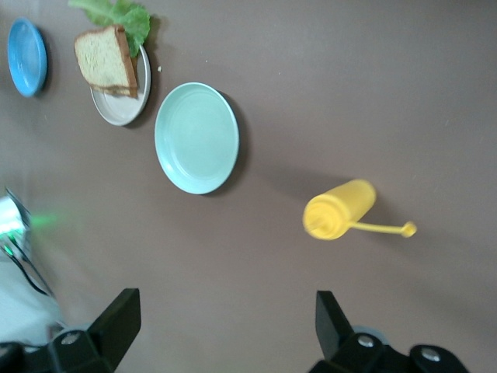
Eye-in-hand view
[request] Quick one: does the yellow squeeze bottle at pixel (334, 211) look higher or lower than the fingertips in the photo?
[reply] higher
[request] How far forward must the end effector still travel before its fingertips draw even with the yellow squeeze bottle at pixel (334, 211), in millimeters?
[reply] ~132 mm
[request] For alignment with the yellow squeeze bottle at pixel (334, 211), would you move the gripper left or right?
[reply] right
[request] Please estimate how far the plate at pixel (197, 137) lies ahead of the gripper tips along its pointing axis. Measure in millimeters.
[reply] ~411 mm
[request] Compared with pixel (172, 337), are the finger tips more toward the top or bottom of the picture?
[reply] top
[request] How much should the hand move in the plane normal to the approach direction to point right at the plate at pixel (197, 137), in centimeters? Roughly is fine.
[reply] 8 cm to the left, 11 cm up
